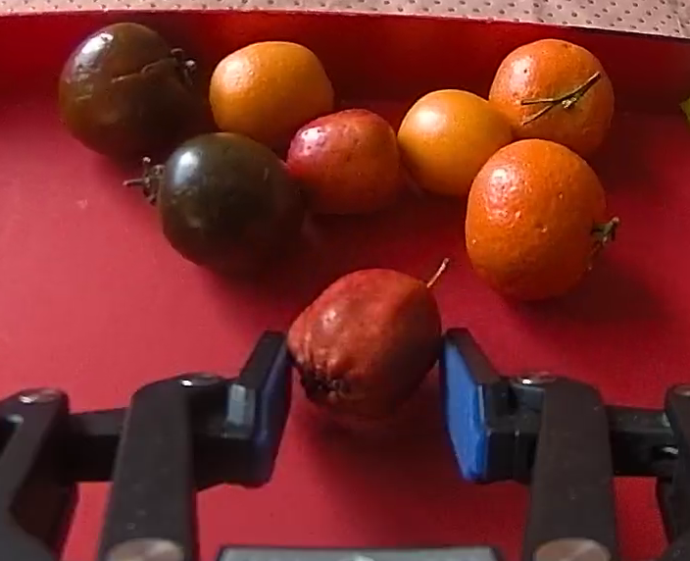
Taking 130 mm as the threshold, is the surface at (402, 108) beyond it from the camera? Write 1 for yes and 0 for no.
1
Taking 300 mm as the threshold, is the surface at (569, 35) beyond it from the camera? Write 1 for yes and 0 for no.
0
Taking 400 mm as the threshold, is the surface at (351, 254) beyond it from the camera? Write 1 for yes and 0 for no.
0
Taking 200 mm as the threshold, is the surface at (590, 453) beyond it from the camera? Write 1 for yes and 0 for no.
0
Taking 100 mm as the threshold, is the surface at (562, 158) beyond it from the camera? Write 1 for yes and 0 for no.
1
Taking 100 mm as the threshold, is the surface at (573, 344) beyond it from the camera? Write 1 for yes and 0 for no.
1
